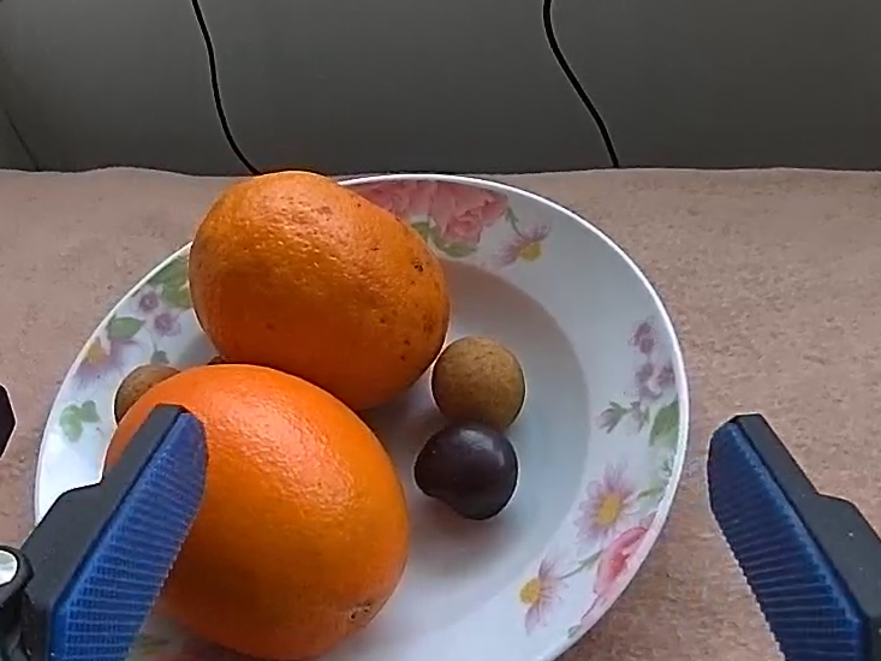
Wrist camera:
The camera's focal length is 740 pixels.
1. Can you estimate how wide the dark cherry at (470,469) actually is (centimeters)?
2.4cm
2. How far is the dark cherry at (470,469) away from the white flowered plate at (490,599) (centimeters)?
3.3cm
